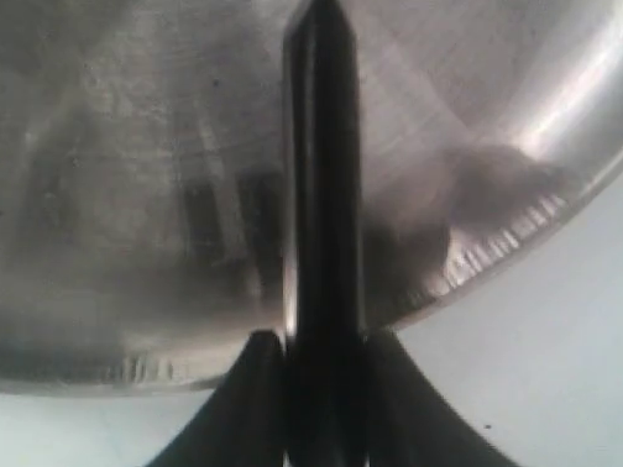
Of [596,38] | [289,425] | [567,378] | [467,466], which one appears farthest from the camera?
[567,378]

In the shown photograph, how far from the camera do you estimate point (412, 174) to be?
14.1cm

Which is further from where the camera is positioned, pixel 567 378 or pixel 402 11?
pixel 567 378

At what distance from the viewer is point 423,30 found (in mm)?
127

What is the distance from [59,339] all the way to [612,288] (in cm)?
14.1

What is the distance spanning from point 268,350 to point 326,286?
0.051ft

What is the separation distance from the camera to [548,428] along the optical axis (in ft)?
0.603

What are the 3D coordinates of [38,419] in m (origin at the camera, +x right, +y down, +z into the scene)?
(-0.069, 0.047, 0.156)

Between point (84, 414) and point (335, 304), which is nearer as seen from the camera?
point (335, 304)

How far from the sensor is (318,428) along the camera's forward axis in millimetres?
105

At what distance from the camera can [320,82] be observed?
0.112 metres

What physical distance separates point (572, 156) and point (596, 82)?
0.017 m

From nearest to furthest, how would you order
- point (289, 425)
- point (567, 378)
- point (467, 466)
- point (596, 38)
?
point (467, 466), point (289, 425), point (596, 38), point (567, 378)

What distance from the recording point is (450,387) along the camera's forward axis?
0.565 feet

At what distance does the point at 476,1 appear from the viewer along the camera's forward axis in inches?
5.00

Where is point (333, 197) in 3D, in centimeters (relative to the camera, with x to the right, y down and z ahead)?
(0.4, -0.7, 11.2)

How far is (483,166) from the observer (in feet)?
0.469

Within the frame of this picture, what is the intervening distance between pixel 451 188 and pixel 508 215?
1.7 cm

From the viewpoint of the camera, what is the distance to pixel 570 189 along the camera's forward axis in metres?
0.149

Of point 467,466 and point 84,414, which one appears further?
point 84,414

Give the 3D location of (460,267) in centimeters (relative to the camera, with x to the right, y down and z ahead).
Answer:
(3.8, 0.9, 15.4)

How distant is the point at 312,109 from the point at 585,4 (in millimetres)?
67
